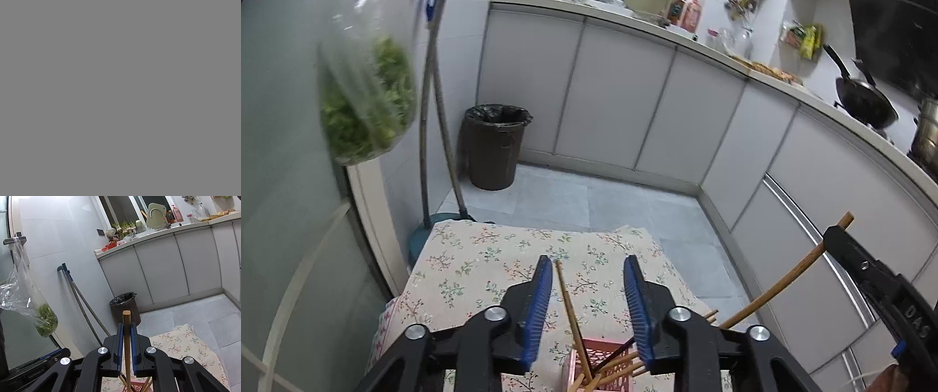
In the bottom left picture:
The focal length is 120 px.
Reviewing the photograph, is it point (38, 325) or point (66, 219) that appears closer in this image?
point (38, 325)

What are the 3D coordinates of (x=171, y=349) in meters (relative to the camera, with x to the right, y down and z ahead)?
(0.215, 0.239, 0.447)

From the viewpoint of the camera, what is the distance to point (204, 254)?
36.04 inches

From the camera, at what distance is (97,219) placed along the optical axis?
57.79 inches

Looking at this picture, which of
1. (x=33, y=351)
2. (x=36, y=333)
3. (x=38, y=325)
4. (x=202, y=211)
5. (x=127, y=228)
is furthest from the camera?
(x=127, y=228)

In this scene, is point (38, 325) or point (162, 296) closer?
point (38, 325)

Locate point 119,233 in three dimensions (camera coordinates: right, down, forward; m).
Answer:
(-0.024, -0.889, 1.628)

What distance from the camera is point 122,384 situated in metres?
0.377

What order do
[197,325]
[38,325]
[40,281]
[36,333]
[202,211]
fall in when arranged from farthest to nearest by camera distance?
[202,211] > [197,325] > [40,281] > [36,333] > [38,325]

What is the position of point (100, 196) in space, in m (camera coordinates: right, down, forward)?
(-0.360, -1.623, 1.538)

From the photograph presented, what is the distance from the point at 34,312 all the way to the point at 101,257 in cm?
101.4

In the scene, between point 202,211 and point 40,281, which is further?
point 202,211

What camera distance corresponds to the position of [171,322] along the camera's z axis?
40.33 inches

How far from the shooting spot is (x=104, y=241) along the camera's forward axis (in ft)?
4.938

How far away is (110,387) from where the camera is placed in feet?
1.260

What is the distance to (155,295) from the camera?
124.5cm

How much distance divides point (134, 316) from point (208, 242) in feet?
3.435

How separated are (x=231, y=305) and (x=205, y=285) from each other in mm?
356

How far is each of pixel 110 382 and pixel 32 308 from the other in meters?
0.411

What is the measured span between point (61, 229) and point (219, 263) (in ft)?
4.868

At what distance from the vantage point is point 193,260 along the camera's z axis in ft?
3.200

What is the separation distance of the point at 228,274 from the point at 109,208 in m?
1.868

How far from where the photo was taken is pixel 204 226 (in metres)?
0.806
